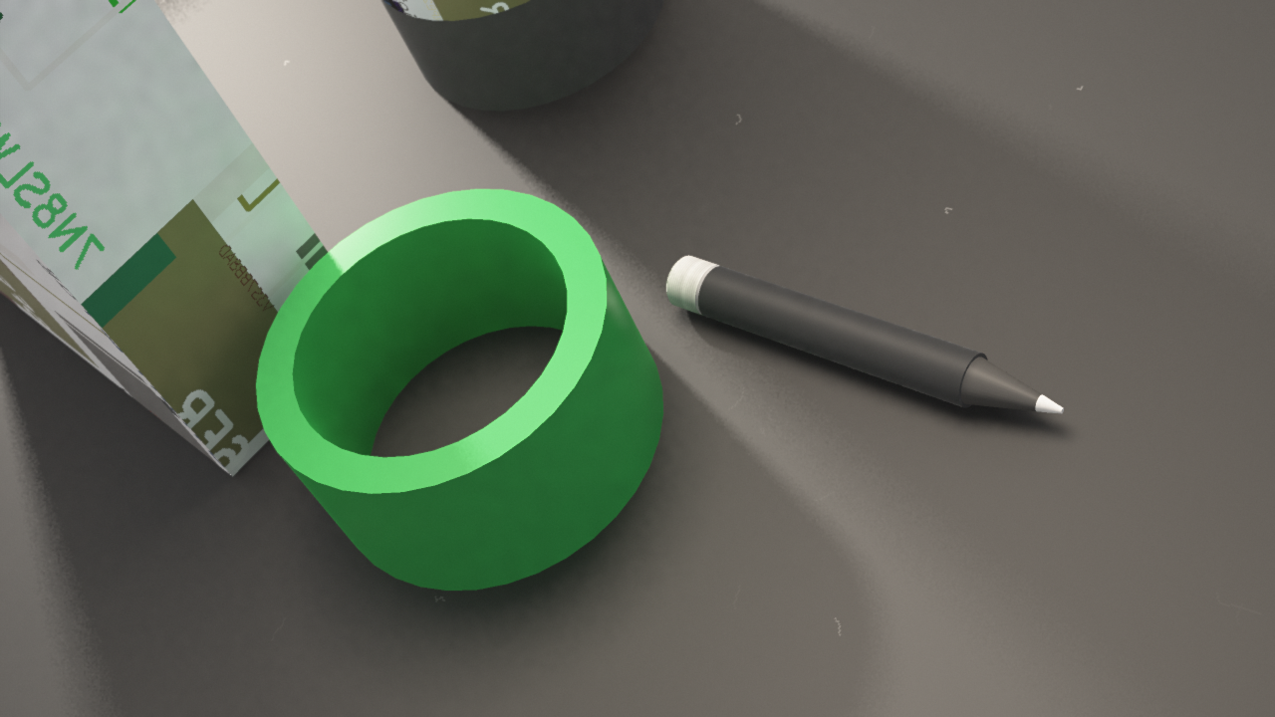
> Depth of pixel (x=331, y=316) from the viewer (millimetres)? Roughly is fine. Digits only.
494
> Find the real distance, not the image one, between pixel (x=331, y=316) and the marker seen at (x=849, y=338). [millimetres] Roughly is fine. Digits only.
139
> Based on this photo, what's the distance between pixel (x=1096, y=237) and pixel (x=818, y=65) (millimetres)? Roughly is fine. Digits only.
112
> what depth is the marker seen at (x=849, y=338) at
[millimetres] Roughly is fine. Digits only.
470
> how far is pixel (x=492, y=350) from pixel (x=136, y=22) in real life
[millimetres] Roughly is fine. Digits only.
139
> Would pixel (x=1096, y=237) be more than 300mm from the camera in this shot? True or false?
true
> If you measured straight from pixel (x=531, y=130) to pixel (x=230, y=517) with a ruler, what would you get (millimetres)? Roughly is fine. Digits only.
153
